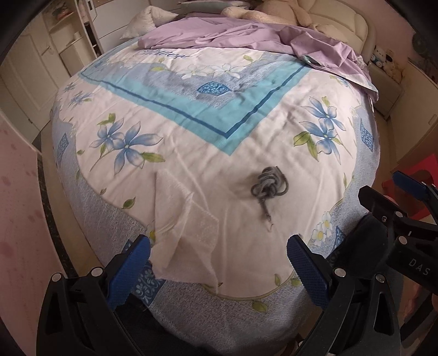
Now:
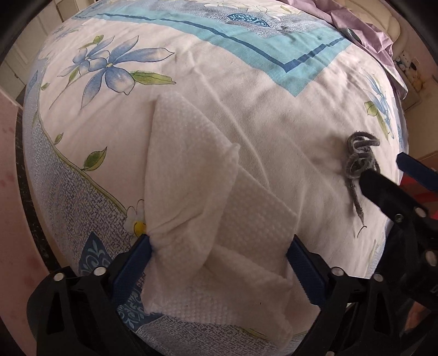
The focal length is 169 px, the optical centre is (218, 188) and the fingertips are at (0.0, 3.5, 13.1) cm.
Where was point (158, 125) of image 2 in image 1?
[158, 186]
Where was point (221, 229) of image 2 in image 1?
[185, 229]
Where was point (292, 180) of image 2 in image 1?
[220, 205]
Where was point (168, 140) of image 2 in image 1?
[163, 193]
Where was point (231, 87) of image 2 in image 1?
[193, 159]
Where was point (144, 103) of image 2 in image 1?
[151, 173]
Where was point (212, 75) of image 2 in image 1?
[183, 153]
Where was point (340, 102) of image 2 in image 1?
[265, 147]
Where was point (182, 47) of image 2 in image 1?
[167, 133]
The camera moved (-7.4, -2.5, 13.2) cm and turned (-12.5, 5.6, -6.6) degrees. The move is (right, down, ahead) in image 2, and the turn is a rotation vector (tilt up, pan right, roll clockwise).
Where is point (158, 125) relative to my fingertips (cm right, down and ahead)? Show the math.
In image 1: (158, 186)
Lens distortion: small
With the camera's turn undone = (158, 186) rotated by (12.5, -5.6, 6.6) degrees = (139, 139)
Parallax in x = 139 - 158 = -19 px
Pixels from centre = 139 - 218 = -79 px
Depth = (focal length * move right - pixels from centre * move ahead) / parallax = (169 * (-7.4) - (-79) * 13.2) / (-19) = (-1250.6 - (-1042.8)) / (-19) = -207.8 / (-19) = 10.9 cm
Right of the camera ~ -4.3 cm
Down from the camera ~ -4.5 cm
Offset = (right, down, depth) - fingertips = (-4.3, -4.5, 10.9) - (0.0, 3.5, 13.1) = (-4.3, -8.0, -2.2) cm
Between the fingers? no
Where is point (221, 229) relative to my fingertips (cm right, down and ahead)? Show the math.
In image 1: (185, 229)
Lens distortion: small
With the camera's turn undone = (185, 229) rotated by (12.5, -5.6, 6.6) degrees = (166, 187)
Parallax in x = 166 - 221 = -55 px
Pixels from centre = 166 - 218 = -52 px
Depth = (focal length * move right - pixels from centre * move ahead) / parallax = (169 * (-7.4) - (-52) * 13.2) / (-55) = (-1250.6 - (-686.4)) / (-55) = -564.2 / (-55) = 10.3 cm
Right of the camera = (x - centre x) * depth / focal length = (221 - 218) * 10.3 / 169 = 0.2 cm
Down from the camera = (y - centre y) * depth / focal length = (229 - 188) * 10.3 / 169 = 2.5 cm
Offset = (right, down, depth) - fingertips = (0.2, 2.5, 10.3) - (0.0, 3.5, 13.1) = (0.2, -1.0, -2.8) cm
Between the fingers? maybe
